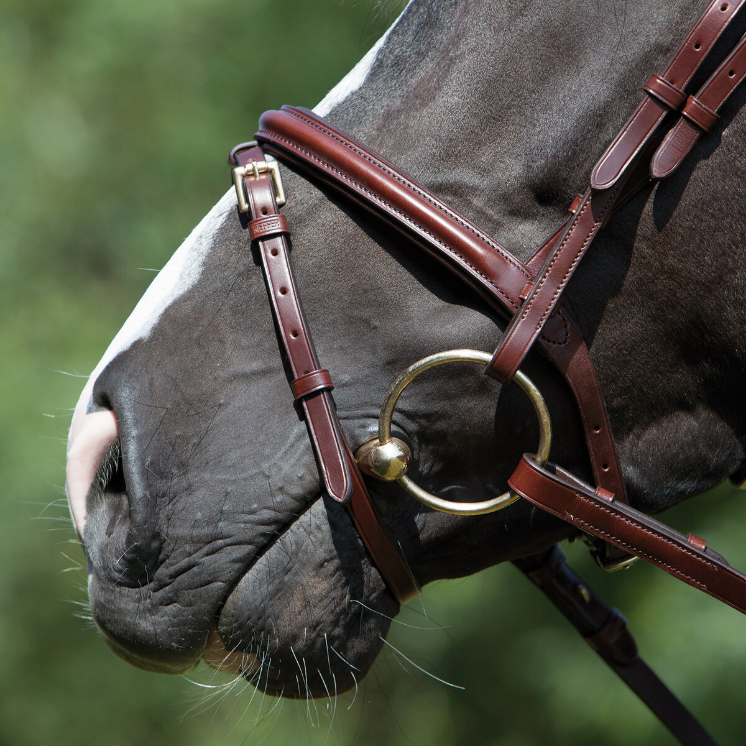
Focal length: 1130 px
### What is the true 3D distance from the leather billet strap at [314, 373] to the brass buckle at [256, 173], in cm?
Roughly 9.1 cm in a straight line.

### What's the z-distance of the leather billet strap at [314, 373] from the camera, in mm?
About 458 mm from the camera.

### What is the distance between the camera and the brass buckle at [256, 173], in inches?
18.8 in from the camera.

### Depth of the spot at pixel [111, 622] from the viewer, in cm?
48.2 cm.

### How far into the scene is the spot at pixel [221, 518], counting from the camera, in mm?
Maybe 467 mm.

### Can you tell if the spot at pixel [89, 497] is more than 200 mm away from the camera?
yep

